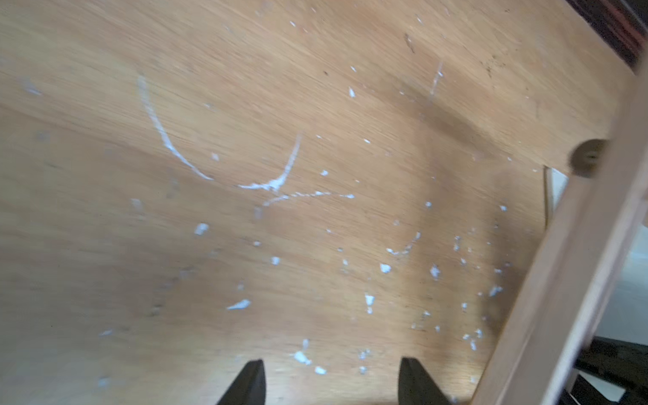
Q1. how much further is the easel slat @ (598, 263) than the surface at (414, 374) from the cam
Report lengths in millimetres. Return JSON.
A1. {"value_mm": 64}

Q2. Answer this for the image: the surface at (18, 327) closer to the camera than the table @ (173, 85)? Return JSON.
A2. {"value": true}

Q3. Estimate the distance between the camera and the surface at (3, 193). Report lengths in millimetres. Return JSON.
A3. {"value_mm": 129}

Q4. I'm wondering how far the easel slat @ (598, 263) is from the table @ (173, 85). Report lengths in millimetres. Return JSON.
A4. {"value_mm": 250}

Q5. Give me the depth of the surface at (118, 317). Report lengths in millimetres. Return JSON.
A5. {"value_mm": 138}

Q6. If you measured from the camera, would the surface at (283, 24) or the surface at (625, 242) be closer? Return JSON.
A6. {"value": "surface at (625, 242)"}

Q7. The surface at (298, 285) — depth in millimetres? Return JSON.
A7. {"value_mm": 181}

